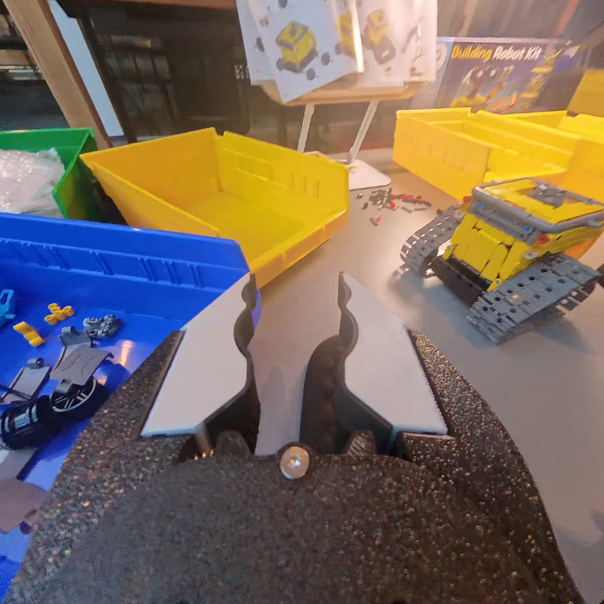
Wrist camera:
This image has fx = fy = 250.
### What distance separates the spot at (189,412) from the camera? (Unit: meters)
0.065 m

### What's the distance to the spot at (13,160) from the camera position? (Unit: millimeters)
330 mm

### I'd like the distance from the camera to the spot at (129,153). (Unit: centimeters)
36.6 cm

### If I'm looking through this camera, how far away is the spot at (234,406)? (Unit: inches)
2.7 in

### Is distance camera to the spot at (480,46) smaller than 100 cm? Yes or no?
yes

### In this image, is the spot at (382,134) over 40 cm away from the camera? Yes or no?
yes

